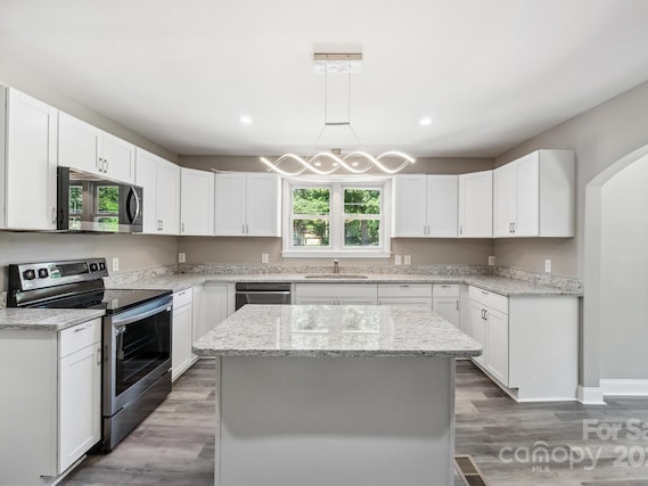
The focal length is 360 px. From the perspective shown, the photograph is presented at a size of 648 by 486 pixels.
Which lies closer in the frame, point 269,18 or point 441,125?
point 269,18

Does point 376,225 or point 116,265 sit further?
point 376,225

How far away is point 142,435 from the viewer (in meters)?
2.56

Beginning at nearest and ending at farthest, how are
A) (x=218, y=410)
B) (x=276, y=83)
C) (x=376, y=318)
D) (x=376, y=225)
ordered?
(x=218, y=410) → (x=376, y=318) → (x=276, y=83) → (x=376, y=225)

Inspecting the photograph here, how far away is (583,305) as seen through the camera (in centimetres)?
295

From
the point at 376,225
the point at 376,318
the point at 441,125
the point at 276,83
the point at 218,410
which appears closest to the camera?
the point at 218,410

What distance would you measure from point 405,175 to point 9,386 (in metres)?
4.01

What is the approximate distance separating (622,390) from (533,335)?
0.98 m

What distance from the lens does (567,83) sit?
2483 millimetres

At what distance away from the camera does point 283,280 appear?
13.2ft

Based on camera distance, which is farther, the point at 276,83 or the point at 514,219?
the point at 514,219

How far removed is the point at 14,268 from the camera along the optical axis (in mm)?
2354

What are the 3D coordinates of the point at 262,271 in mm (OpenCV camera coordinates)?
(-803, 375, 4733)

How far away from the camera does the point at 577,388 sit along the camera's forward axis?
9.83 ft

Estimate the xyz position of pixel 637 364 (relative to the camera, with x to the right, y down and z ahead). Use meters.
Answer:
(2.77, 1.08, 3.07)

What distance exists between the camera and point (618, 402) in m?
2.96

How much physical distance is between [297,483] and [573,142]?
3446mm

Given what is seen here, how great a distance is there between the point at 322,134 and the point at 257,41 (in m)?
1.77

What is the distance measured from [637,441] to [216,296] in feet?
12.6

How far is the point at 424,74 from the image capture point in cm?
242

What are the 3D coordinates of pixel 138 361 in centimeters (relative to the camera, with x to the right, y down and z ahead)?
(-137, 88, 270)

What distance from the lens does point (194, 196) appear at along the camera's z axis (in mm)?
4294

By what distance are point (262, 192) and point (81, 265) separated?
2.10m
